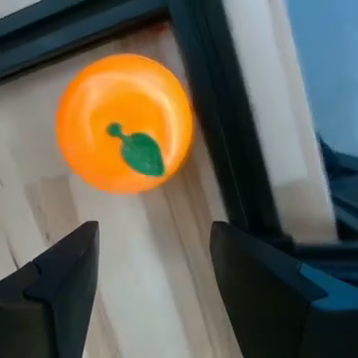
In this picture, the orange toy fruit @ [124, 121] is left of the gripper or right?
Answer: Left for the orange toy fruit @ [124, 121].
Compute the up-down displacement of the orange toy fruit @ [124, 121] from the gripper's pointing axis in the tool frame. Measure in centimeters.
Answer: 4 centimetres up.
